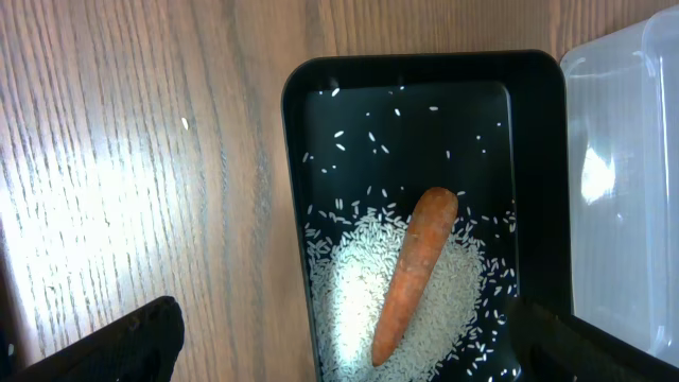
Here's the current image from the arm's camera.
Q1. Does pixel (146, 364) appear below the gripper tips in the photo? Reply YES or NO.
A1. YES

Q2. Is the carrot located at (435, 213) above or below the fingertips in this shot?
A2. above

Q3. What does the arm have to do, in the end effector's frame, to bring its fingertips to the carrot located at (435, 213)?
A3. 0.061 meters right, then 0.038 meters down, then 0.123 meters forward

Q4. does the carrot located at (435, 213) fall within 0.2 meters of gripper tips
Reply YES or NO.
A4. YES

